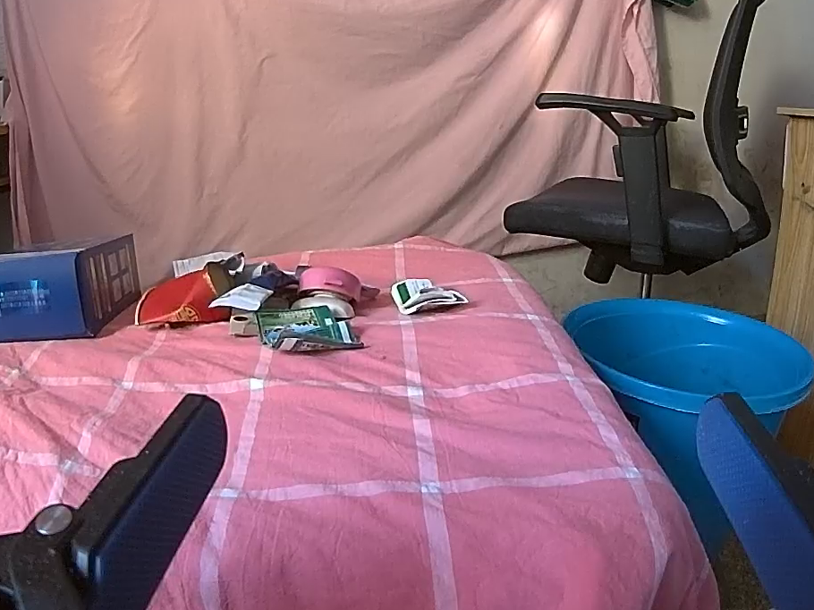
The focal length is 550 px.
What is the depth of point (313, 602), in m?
0.19
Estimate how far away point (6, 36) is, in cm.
105.4
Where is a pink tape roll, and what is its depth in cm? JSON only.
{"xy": [328, 283], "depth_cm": 45.2}
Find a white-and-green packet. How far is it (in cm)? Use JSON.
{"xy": [425, 294], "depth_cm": 46.3}
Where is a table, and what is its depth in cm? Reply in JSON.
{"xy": [429, 507], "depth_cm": 23.6}
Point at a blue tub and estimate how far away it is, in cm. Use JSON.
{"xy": [689, 364], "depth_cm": 59.4}
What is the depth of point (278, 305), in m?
0.43
